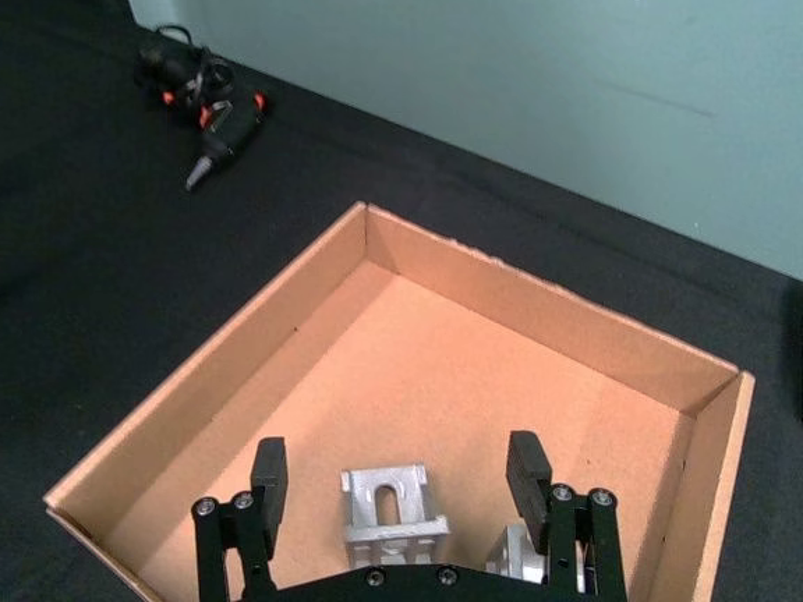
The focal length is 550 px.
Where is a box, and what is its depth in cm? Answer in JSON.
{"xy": [399, 347], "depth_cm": 28.4}
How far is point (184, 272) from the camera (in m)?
0.32
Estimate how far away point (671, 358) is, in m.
0.25
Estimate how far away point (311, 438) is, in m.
0.25
